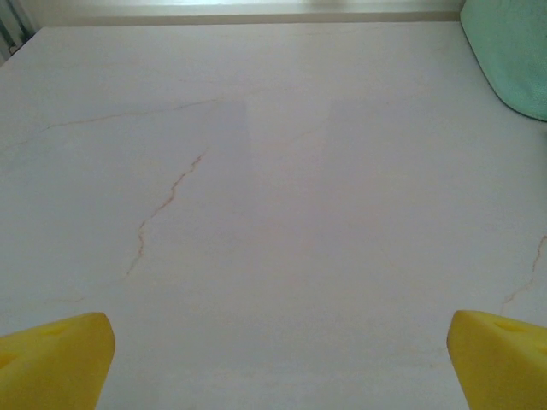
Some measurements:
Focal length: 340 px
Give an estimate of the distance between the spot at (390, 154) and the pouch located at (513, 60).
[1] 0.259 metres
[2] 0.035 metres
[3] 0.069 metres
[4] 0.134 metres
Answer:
[4]
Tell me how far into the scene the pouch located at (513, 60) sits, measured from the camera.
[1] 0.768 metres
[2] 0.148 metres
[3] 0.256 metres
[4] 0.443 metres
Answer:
[3]
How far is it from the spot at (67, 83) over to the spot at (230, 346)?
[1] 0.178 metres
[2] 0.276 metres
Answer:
[2]
